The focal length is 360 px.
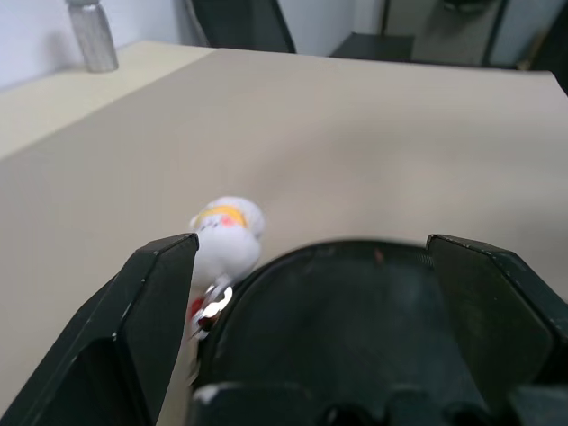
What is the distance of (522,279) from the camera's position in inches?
2.70

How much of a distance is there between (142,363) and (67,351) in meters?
0.01

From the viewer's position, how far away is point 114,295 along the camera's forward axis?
0.07 m

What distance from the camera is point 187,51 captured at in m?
0.78

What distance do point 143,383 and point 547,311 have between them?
7.4cm

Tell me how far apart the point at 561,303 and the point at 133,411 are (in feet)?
0.27

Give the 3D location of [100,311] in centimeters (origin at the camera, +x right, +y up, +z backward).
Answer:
(-3.3, -1.8, -6.2)

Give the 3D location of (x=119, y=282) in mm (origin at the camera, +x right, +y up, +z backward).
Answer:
(-32, -13, -68)

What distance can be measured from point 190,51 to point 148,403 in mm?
831

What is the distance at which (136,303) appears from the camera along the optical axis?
0.06 m

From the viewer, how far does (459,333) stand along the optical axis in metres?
0.08

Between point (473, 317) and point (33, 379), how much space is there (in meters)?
0.09

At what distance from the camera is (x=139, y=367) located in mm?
63

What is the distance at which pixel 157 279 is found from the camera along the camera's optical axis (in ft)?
0.24

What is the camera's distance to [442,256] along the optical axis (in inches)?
3.76

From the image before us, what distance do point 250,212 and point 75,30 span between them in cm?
65.5

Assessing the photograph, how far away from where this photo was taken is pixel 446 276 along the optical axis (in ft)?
0.30

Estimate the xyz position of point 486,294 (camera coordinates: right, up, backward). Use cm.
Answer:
(4.3, -1.7, -7.5)
